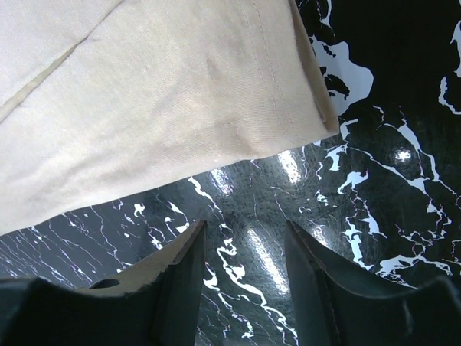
Q: What's the approach distance from the fingertips to the tan cloth @ (130, 97), in cm? A rough figure will do.
A: approx. 9 centimeters
Q: sideways offset the tan cloth @ (130, 97) vs gripper
Report lengths in cm. A rough figure will do.
A: 7 centimeters to the left
